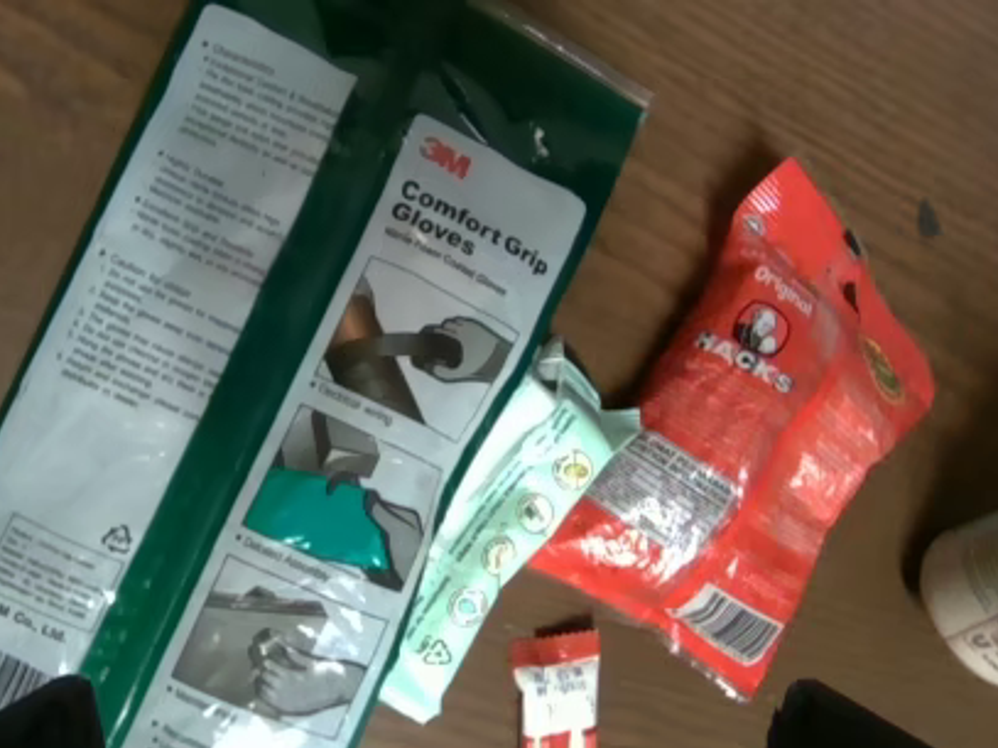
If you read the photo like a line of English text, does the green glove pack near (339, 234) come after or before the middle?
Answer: before
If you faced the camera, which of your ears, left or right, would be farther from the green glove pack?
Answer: left
